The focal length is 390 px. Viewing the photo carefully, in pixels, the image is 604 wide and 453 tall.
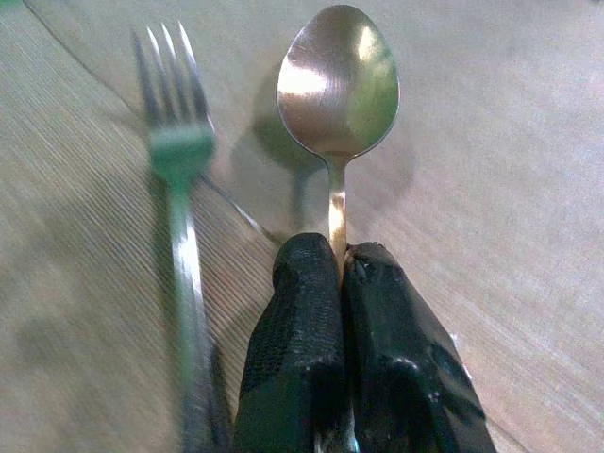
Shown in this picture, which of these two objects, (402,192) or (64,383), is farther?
(402,192)

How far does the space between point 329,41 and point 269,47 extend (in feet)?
0.261

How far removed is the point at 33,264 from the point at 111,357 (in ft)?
0.159

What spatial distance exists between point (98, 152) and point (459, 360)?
15.6 cm

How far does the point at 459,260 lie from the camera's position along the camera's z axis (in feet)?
0.448

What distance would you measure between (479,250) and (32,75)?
0.217 m

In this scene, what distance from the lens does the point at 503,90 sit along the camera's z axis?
0.586 feet

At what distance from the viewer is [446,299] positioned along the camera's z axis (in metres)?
0.130

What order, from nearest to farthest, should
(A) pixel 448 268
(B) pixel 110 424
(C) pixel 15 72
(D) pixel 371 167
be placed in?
1. (B) pixel 110 424
2. (A) pixel 448 268
3. (D) pixel 371 167
4. (C) pixel 15 72

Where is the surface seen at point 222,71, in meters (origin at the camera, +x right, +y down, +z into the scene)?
(-0.040, -0.073, 0.182)

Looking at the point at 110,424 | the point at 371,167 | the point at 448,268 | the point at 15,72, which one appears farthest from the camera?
the point at 15,72

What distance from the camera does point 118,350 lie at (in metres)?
0.119

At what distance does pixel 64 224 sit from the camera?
0.143m

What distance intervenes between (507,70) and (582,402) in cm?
14.7

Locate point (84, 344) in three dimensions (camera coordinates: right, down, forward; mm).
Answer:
(-70, 38, 121)

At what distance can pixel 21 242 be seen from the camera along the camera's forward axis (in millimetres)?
140

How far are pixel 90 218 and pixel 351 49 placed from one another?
112 mm

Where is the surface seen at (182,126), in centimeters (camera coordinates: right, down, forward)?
(-5.0, -4.0, 15.7)

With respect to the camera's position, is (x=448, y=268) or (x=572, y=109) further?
(x=572, y=109)

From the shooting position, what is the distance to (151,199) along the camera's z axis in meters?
0.146

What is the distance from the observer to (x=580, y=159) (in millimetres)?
159

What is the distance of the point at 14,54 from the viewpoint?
0.629 ft

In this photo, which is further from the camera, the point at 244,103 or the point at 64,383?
the point at 244,103
